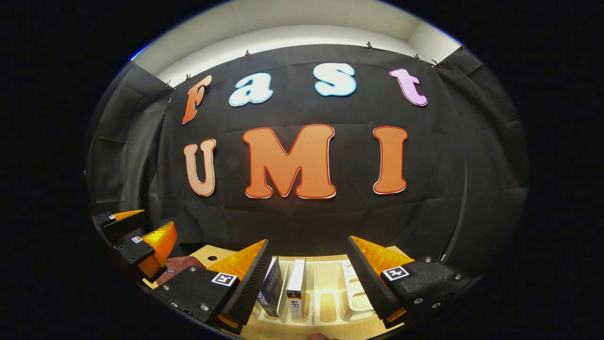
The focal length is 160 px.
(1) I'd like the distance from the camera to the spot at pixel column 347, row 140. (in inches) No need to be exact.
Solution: 22 in
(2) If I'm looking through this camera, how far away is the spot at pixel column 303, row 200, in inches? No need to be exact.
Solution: 23 in
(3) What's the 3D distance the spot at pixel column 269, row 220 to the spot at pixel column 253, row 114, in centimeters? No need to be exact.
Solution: 55 cm
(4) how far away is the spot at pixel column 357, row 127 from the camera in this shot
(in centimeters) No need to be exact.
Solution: 55 cm
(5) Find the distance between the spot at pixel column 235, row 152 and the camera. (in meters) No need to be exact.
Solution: 0.61 m
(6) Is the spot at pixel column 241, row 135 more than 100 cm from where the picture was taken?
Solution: Nope
